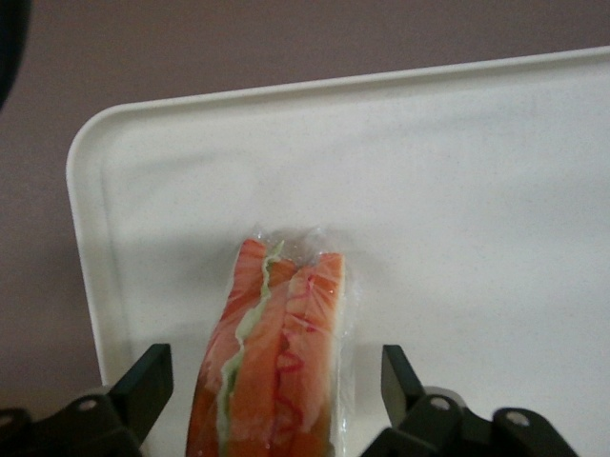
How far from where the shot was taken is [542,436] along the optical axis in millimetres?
91

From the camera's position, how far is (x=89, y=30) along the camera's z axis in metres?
0.185

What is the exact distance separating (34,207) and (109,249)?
0.047 metres

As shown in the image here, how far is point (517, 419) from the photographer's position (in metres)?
0.096

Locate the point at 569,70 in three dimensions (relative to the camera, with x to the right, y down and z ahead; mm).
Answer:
(129, -80, 181)

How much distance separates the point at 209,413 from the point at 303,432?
32 millimetres

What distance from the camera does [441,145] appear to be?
7.32 inches

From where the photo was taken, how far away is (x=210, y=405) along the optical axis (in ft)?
0.409

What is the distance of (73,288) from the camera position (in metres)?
0.199

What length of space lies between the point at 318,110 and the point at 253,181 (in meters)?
0.049

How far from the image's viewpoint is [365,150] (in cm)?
18.7

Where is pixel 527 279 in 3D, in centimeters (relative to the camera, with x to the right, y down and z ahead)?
(11.5, 2.4, 19.2)

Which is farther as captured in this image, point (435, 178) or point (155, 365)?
point (435, 178)

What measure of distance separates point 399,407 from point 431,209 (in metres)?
0.103

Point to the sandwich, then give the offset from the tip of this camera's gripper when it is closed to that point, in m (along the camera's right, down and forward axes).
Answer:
(276, 358), offset (0.001, -0.008, -0.033)

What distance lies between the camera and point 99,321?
0.625ft

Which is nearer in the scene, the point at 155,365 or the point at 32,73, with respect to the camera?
the point at 155,365
